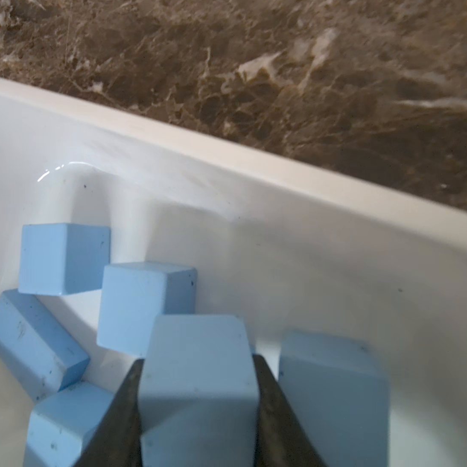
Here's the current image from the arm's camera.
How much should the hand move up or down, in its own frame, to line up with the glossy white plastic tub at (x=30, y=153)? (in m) up: 0.039 m
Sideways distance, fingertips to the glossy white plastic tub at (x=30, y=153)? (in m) left: 0.101 m
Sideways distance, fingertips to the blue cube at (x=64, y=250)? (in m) left: 0.061 m
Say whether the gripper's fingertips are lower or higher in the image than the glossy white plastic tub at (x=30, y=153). lower
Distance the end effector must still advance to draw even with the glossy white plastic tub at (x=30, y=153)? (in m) 0.103 m
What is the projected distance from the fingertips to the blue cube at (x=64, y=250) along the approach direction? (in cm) 4.4 cm
